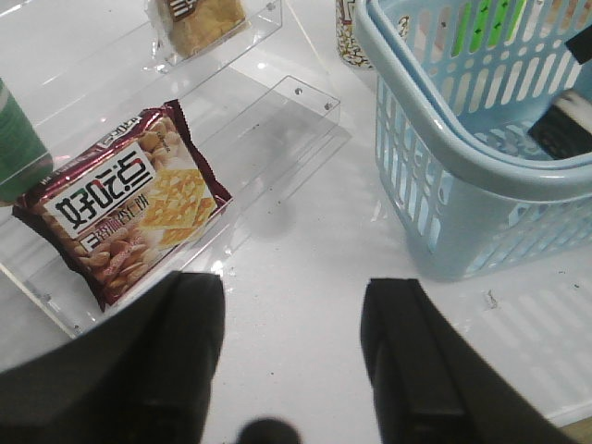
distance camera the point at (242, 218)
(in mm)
454 millimetres or so.
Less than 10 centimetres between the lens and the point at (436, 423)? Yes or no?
Yes
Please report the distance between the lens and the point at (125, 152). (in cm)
The camera is 34.4 centimetres from the point at (125, 152).
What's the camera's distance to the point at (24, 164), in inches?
About 13.0 inches from the camera.
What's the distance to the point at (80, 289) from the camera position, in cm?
Close to 41.3 centimetres.
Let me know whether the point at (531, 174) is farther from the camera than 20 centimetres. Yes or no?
Yes
